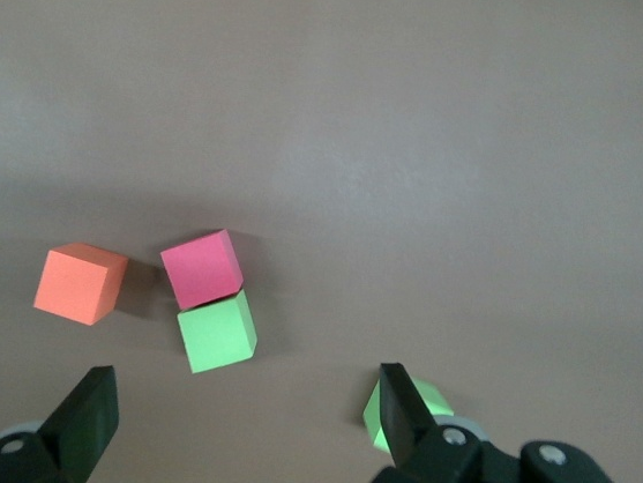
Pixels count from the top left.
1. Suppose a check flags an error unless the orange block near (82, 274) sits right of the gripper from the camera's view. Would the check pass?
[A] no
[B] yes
A
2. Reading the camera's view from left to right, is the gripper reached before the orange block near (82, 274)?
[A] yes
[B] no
B
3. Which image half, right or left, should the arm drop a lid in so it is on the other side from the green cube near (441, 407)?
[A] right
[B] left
B
